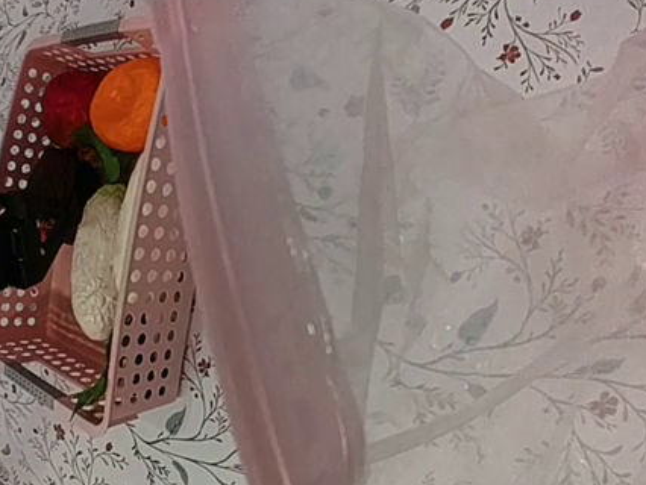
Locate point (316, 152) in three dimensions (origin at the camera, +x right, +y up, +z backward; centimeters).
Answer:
(-0.4, 5.7, -32.7)

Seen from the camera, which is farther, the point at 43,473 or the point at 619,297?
the point at 43,473

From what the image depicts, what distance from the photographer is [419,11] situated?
0.323m

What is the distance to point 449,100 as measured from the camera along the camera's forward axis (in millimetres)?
306

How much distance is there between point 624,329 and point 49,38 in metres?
0.478

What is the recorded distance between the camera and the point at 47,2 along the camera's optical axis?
53.9 cm

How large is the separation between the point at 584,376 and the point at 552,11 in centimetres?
22.0

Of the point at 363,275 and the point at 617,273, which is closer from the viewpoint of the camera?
the point at 617,273

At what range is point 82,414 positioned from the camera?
1.074 feet

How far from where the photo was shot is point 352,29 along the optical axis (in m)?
0.337

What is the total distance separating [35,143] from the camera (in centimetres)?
42.8

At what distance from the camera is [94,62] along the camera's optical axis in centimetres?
41.6

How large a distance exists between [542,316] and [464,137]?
114 mm

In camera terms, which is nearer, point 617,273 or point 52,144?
point 617,273

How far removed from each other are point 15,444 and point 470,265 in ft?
1.776

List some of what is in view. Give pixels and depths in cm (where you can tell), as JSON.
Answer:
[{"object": "pinkish zipper", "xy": [246, 255]}, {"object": "zip-top bag", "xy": [487, 287], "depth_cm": 28.4}]

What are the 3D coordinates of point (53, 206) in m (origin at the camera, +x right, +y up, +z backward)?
(-0.225, 0.032, -0.393)

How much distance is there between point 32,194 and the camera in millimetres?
394
